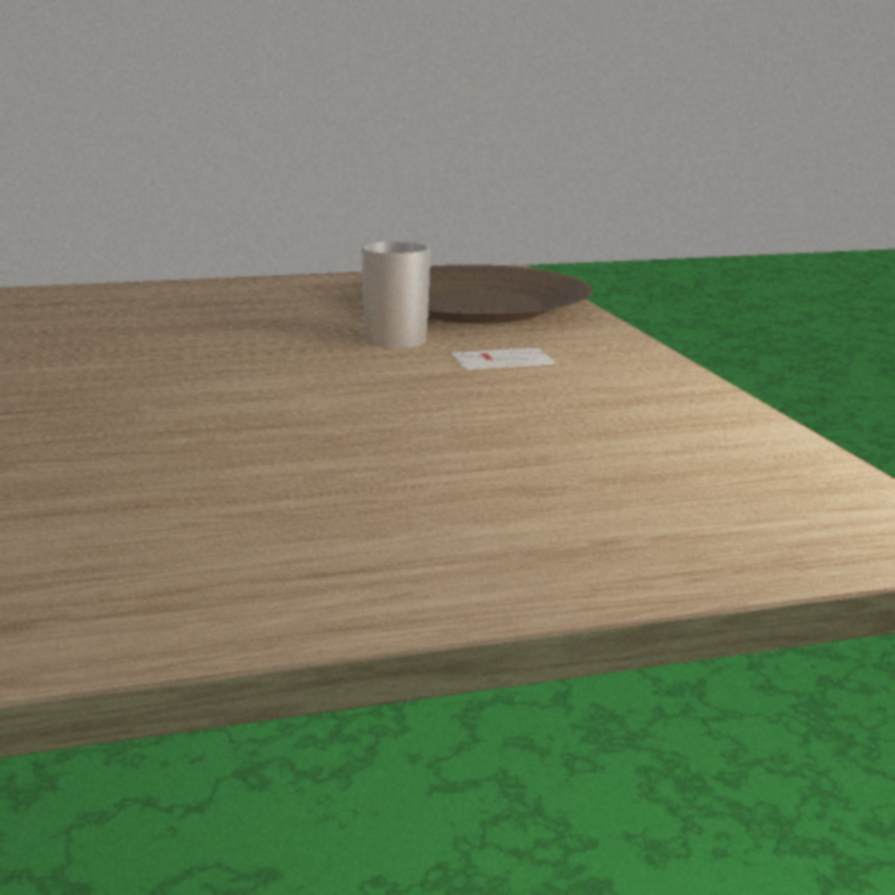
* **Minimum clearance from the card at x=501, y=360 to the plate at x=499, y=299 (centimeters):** 6 cm
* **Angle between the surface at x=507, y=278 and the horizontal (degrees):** 21°
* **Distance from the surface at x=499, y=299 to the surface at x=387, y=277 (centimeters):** 24 cm
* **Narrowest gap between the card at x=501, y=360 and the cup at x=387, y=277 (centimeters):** 4 cm
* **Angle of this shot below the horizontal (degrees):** 20°
